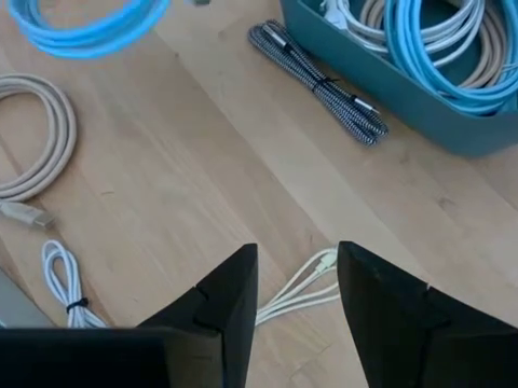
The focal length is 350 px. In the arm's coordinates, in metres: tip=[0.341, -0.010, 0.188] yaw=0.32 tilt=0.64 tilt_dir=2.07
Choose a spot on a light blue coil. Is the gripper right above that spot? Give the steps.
Light blue coil: at (90, 42)
Spot straight below the gripper: (306, 277)
Offset right in the image ≈ -0.149 m
Offset up in the image ≈ 0.163 m
Image right, in the arm's axes = (cos(yaw), sin(yaw)) = (cos(0.32), sin(0.32)) = (0.949, 0.315)
Image up, in the arm's axes = (-sin(yaw), cos(yaw)) = (-0.315, 0.949)
Move = offset right × image right + offset up × image up = -0.149 × (0.949, 0.315) + 0.163 × (-0.315, 0.949) = (-0.193, 0.108) m
Target = tip + move = (0.341, -0.010) + (-0.193, 0.108) = (0.148, 0.098) m
Length of the move = √((-0.193)² + 0.108²) = 0.221 m
Lined up (within 0.02 m)? 0.221 ≥ 0.02, so no
